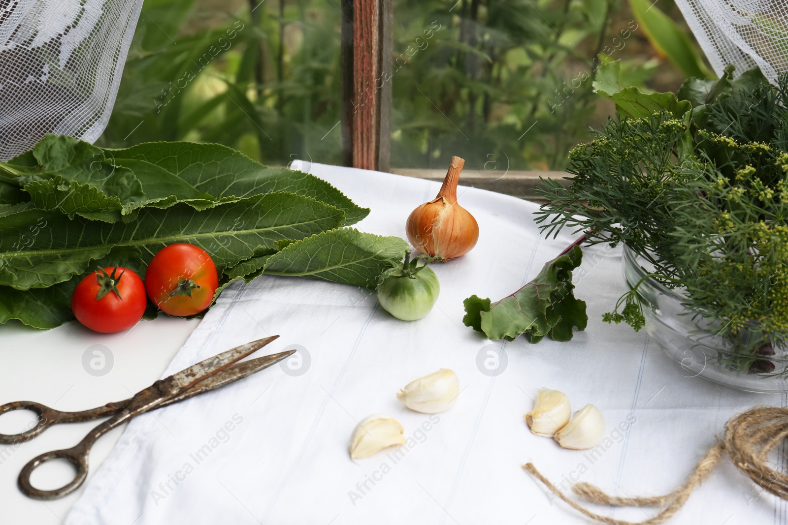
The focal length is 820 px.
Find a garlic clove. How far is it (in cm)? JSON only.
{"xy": [431, 392], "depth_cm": 48.4}
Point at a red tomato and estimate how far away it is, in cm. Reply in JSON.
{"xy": [110, 300], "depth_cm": 52.2}
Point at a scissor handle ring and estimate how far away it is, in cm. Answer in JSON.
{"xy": [48, 456], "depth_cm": 46.0}
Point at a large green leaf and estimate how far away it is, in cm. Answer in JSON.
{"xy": [232, 173], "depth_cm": 61.6}
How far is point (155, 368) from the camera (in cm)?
52.2
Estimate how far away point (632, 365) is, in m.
0.526
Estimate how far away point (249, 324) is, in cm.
54.8
